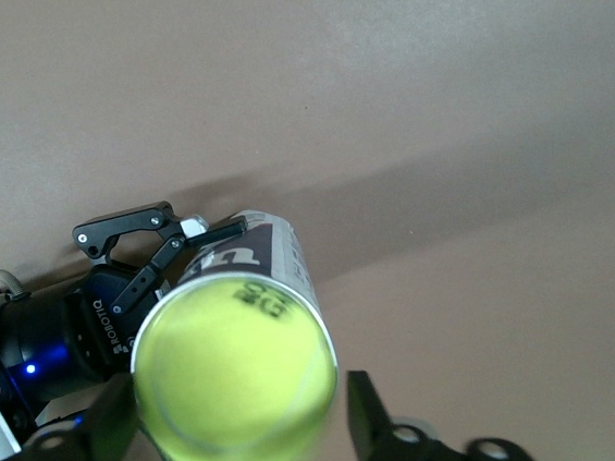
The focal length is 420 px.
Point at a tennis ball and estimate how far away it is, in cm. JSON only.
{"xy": [234, 364], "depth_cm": 14.0}
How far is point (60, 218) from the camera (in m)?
0.343
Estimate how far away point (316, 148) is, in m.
0.336
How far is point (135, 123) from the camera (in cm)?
33.0
